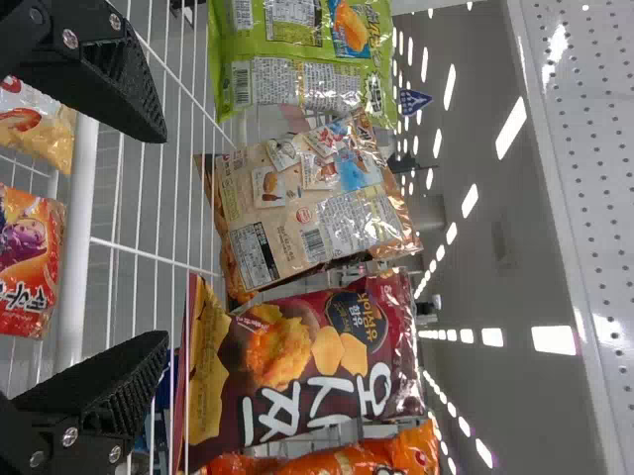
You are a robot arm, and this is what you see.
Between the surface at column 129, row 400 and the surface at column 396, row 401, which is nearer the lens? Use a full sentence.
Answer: Of the surface at column 396, row 401 and the surface at column 129, row 400, the shallower in depth is the surface at column 129, row 400.
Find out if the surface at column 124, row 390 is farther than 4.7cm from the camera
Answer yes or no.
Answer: Yes.
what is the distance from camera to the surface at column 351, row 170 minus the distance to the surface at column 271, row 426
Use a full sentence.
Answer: The front-to-back separation from the surface at column 271, row 426 back to the surface at column 351, row 170 is 9.0cm.
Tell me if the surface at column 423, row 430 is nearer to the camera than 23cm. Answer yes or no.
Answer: No.
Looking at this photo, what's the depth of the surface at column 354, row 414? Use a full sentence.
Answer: The distance between the camera and the surface at column 354, row 414 comes out to 34.2cm.
